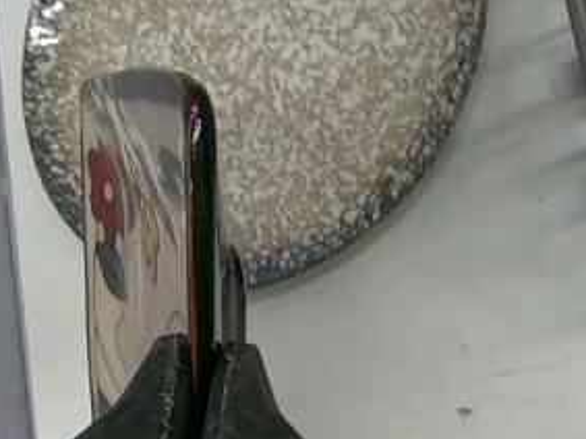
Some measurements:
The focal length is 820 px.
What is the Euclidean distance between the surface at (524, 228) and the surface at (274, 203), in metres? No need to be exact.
0.12 metres
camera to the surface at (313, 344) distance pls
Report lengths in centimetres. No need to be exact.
41 centimetres
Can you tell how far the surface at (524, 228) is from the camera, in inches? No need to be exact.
15 inches
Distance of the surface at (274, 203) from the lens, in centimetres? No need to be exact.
42 centimetres
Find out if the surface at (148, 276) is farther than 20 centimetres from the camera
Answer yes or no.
no
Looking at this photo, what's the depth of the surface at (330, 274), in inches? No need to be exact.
16 inches
